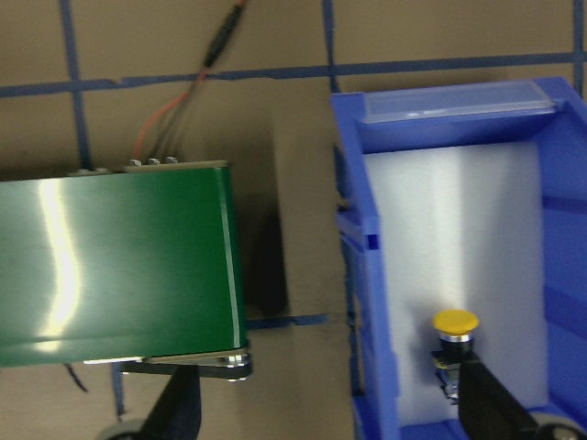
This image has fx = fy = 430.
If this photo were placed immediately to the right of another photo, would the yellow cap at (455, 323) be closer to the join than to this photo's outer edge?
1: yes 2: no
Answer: 2
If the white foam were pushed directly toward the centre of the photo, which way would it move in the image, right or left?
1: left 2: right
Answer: 1
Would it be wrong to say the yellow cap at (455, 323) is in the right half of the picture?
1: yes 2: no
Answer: 2
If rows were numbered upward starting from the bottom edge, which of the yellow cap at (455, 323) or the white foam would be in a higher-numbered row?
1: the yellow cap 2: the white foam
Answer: 2
